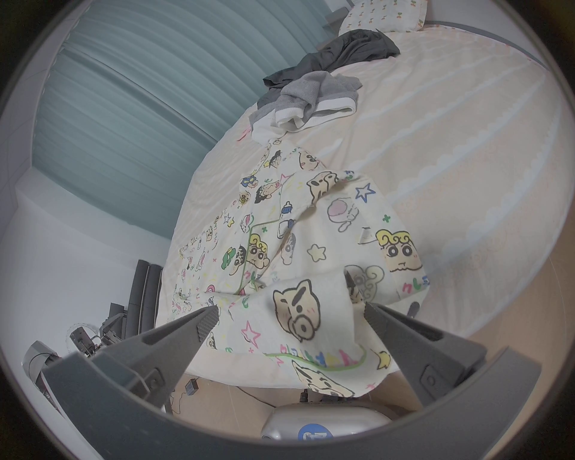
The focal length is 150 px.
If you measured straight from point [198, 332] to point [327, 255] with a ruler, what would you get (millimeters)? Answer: around 135 millimeters
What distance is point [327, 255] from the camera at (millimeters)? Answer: around 162 millimeters
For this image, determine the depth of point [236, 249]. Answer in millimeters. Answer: around 293 millimeters
